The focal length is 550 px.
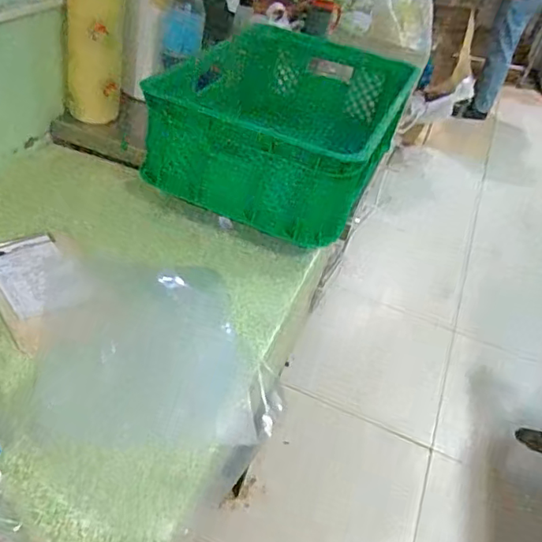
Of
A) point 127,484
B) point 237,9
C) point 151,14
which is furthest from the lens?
point 237,9

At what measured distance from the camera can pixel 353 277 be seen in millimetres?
2136

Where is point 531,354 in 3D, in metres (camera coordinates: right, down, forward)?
(0.905, 0.303, 2.080)

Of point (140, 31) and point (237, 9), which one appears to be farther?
point (237, 9)

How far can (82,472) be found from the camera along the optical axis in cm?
53.7

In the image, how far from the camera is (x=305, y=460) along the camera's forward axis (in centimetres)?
153.5

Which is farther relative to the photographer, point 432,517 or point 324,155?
point 432,517

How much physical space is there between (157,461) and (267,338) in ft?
0.801

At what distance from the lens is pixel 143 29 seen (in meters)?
1.088

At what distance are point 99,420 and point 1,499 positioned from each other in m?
0.130

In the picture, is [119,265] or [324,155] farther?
[324,155]

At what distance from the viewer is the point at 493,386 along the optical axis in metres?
2.082

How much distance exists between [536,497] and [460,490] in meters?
0.310

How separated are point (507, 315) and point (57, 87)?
6.021 feet

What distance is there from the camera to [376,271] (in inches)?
83.83

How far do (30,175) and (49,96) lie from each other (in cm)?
17.1

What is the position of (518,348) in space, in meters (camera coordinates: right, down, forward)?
(0.884, 0.288, 2.132)

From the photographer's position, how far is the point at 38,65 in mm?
954

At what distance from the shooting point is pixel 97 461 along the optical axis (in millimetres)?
549

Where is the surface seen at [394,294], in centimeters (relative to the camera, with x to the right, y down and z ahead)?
(44.0, 9.2, 210.1)

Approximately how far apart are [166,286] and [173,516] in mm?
348

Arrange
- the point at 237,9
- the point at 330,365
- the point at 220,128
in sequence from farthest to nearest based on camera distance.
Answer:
the point at 330,365 > the point at 237,9 > the point at 220,128

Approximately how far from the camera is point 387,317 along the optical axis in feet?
6.842
